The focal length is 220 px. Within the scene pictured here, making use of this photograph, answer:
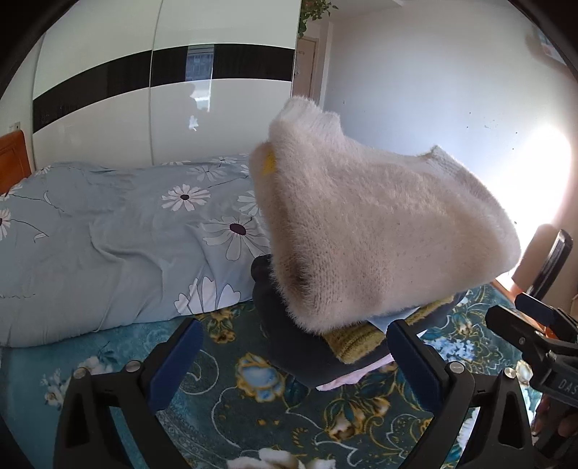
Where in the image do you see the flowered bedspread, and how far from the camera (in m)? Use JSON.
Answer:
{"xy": [235, 407], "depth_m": 0.281}

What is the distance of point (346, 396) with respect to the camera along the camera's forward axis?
0.980ft

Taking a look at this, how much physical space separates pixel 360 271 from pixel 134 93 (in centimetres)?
158.7

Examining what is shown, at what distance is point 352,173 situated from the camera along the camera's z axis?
0.181m

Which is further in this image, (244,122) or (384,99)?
(384,99)

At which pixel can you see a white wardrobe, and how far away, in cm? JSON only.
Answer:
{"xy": [144, 90], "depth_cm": 88.4}

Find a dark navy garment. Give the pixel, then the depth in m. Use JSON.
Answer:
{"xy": [289, 335], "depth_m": 0.274}

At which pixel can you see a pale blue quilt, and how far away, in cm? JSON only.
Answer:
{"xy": [108, 245], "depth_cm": 50.6}

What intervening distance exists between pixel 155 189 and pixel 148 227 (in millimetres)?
298

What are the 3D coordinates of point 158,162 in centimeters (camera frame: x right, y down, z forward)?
(-88.2, -58.1, 121.3)

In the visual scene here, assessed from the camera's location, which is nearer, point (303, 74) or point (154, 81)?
point (154, 81)

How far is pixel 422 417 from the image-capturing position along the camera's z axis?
24.1cm

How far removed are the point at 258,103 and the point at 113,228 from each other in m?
1.248

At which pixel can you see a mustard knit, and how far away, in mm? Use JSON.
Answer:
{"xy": [356, 341], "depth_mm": 222}

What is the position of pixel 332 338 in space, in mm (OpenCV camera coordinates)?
(47, 101, 234)

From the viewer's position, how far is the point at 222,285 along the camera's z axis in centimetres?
43.2

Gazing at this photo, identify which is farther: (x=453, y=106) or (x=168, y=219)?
(x=453, y=106)

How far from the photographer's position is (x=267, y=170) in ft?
0.589

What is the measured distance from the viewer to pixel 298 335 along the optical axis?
267 mm

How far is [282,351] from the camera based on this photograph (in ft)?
0.903

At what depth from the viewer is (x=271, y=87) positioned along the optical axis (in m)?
1.259

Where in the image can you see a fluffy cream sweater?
[379, 235]

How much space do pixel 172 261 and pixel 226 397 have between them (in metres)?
0.318
